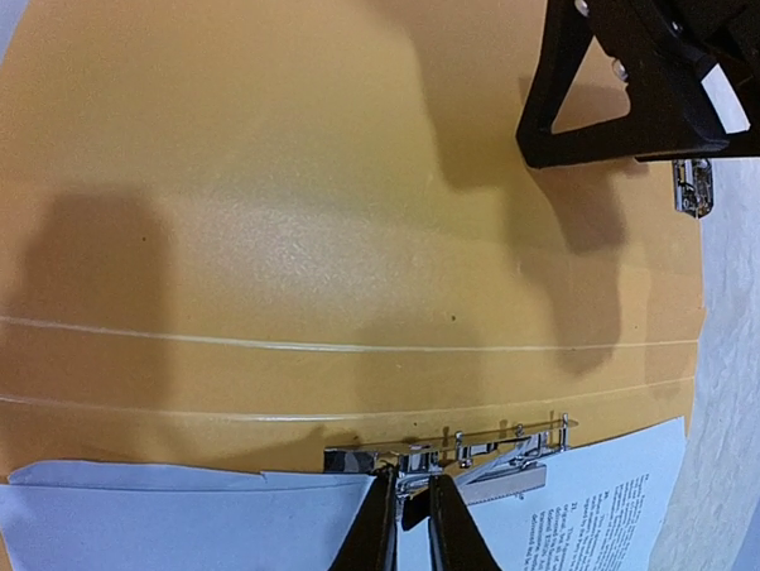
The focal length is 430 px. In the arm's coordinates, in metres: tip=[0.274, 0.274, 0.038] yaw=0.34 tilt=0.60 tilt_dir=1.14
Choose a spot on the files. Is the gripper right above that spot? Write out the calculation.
Files: at (190, 518)
Going straight down, the gripper lands at: (370, 452)
Offset right in the picture ≈ -0.055 m
Offset up in the picture ≈ -0.014 m
Picture right, in the arm's axes = (cos(yaw), sin(yaw)) = (cos(0.34), sin(0.34)) = (0.943, 0.333)
Picture up, in the arm's axes = (-sin(yaw), cos(yaw)) = (-0.333, 0.943)
Move = offset right × picture right + offset up × picture up = -0.055 × (0.943, 0.333) + (-0.014) × (-0.333, 0.943) = (-0.047, -0.032) m
Target = tip + move = (0.274, 0.274) + (-0.047, -0.032) = (0.227, 0.242) m
Distance to move = √((-0.047)² + (-0.032)²) = 0.057 m
Lined up (within 0.02 m)? 0.057 ≥ 0.02, so no
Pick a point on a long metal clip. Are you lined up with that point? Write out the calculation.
Long metal clip: at (442, 456)
Going straight down, the gripper lands at: (370, 452)
Offset right in the picture ≈ 0.023 m
Offset up in the picture ≈ -0.005 m
Picture right, in the arm's axes = (cos(yaw), sin(yaw)) = (cos(0.34), sin(0.34)) = (0.943, 0.333)
Picture up, in the arm's axes = (-sin(yaw), cos(yaw)) = (-0.333, 0.943)
Move = offset right × picture right + offset up × picture up = 0.023 × (0.943, 0.333) + (-0.005) × (-0.333, 0.943) = (0.023, 0.003) m
Target = tip + move = (0.274, 0.274) + (0.023, 0.003) = (0.297, 0.277) m
Distance to move = √(0.023² + 0.003²) = 0.023 m
Lined up (within 0.02 m)? 0.023 ≥ 0.02, so no
